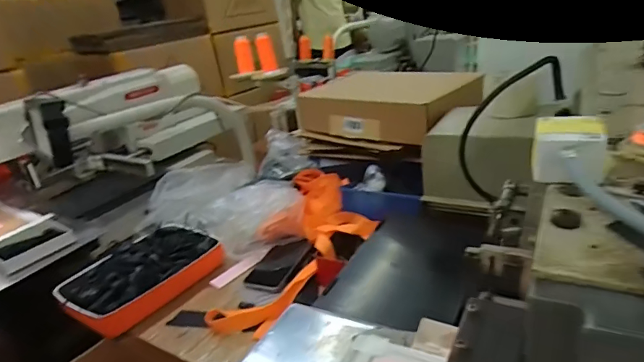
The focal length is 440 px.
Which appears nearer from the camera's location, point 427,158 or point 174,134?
point 427,158

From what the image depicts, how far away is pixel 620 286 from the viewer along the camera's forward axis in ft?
0.681

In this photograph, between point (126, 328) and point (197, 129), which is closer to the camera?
point (126, 328)

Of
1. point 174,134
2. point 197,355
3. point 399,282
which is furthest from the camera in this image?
point 174,134

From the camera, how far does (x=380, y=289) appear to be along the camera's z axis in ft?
2.423

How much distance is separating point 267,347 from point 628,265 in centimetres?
40.6

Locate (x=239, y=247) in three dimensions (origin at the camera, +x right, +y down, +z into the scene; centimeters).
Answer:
(-16.2, 13.1, 85.9)

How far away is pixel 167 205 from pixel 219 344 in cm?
47.5

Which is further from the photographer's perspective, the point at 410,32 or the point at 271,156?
the point at 410,32

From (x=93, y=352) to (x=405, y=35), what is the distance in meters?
1.567

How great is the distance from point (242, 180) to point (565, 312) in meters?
0.997

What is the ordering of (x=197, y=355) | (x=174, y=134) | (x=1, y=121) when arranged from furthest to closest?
(x=174, y=134) > (x=1, y=121) > (x=197, y=355)

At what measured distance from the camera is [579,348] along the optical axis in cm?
20.2

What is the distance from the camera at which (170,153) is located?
53.13 inches

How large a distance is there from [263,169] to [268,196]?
219 mm

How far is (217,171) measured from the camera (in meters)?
1.139

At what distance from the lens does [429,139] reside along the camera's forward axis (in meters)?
0.735

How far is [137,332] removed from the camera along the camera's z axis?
71.5 cm

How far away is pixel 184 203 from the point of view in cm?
107.3

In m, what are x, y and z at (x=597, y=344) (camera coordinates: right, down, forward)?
(0.123, 0.073, 0.196)

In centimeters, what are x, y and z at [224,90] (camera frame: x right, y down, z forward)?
(-56.2, -52.0, 254.0)

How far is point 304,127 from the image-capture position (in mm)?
1050

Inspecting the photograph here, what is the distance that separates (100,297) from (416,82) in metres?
0.792
